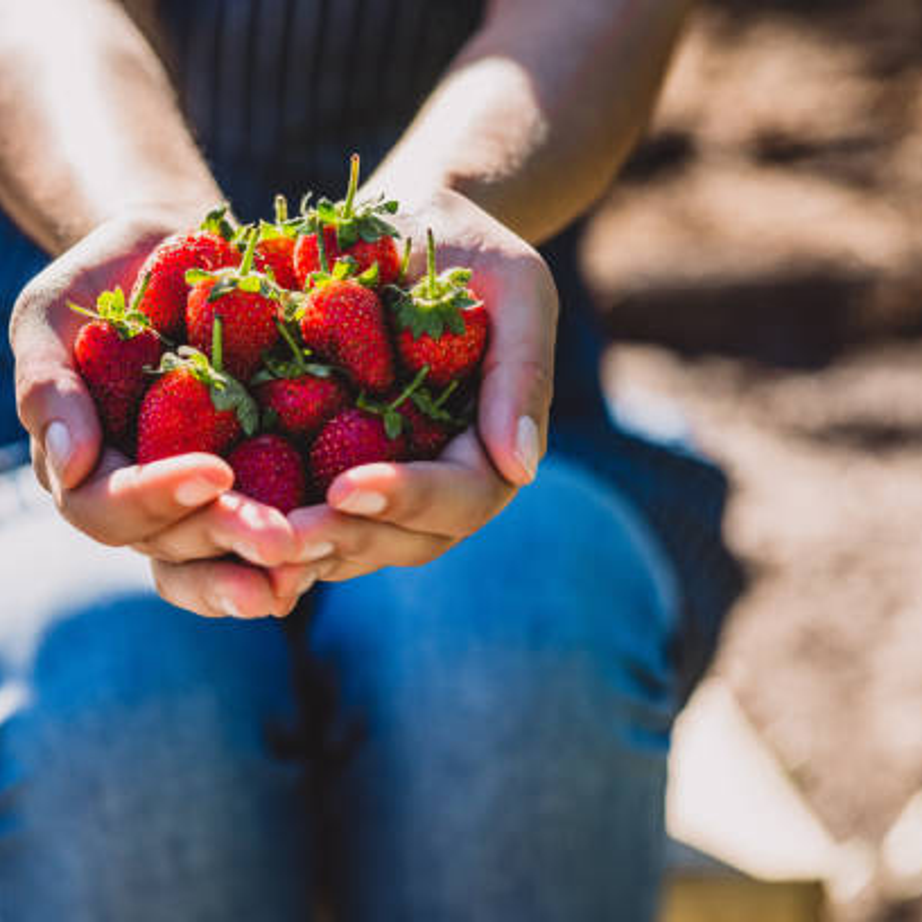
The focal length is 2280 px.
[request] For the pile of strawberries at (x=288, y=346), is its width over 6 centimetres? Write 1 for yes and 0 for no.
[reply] 1
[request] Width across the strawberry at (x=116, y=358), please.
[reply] 2.4 centimetres or so.
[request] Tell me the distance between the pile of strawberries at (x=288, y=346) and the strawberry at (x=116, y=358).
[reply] Around 5.4 centimetres.
